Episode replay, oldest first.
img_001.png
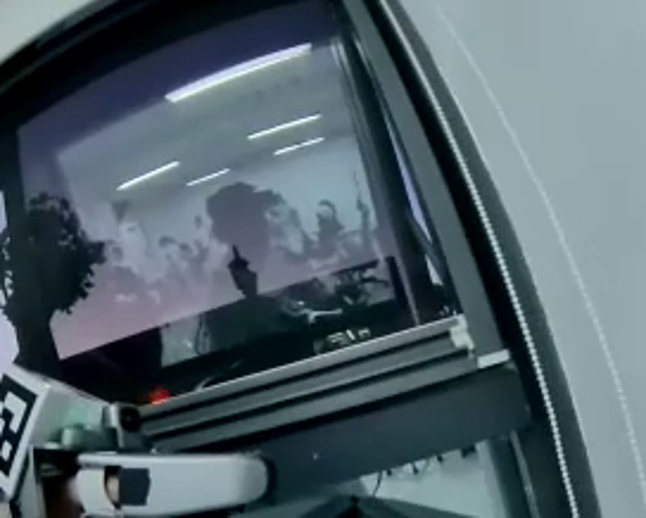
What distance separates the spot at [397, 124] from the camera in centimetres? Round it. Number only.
43
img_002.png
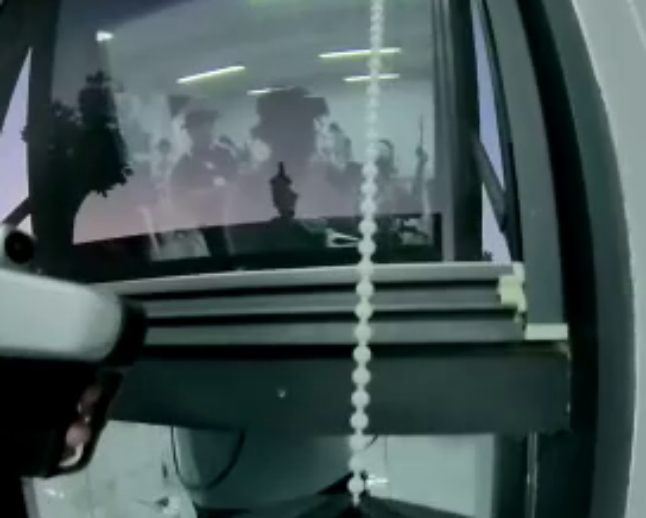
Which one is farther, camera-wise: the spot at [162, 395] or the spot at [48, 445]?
spot at [162, 395]
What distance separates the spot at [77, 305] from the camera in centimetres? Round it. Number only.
10
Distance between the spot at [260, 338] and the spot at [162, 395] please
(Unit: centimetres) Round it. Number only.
11
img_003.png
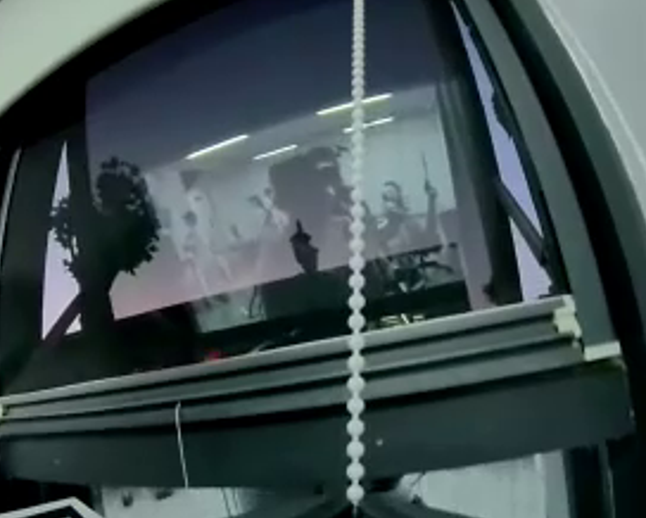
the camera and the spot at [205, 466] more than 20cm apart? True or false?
true
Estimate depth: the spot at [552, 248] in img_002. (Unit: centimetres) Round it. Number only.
23
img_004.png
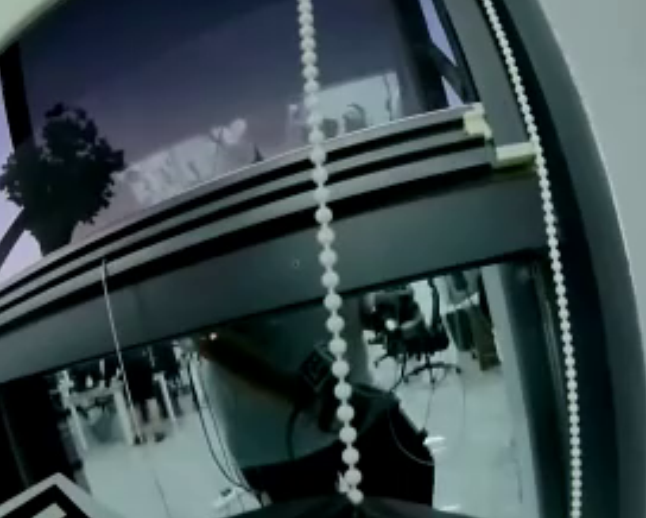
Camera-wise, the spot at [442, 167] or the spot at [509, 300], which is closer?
spot at [442, 167]
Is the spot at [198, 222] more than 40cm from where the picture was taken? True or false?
false
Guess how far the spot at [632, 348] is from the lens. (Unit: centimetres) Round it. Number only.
20
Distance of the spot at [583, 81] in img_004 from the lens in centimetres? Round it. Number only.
22
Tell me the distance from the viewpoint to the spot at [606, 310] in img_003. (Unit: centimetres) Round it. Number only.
24
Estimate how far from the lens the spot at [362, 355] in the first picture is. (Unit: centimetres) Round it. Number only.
35
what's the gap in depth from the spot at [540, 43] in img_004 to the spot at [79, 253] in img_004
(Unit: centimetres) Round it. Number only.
13
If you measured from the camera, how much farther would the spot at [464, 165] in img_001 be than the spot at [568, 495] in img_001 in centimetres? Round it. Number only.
12
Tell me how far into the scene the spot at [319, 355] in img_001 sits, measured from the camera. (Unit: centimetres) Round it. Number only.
37
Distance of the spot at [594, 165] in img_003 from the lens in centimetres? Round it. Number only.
26
